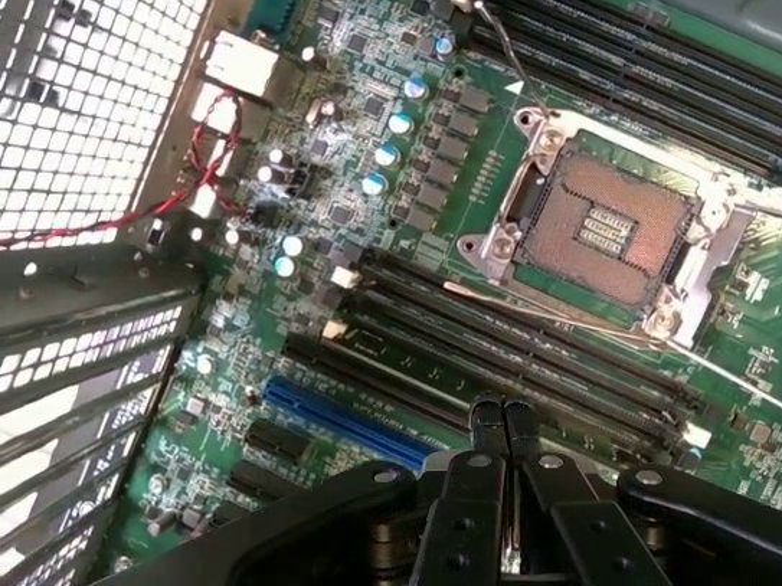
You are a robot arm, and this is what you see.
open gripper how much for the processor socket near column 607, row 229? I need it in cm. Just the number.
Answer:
5.8
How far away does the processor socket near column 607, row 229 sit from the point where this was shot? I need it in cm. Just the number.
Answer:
22.7
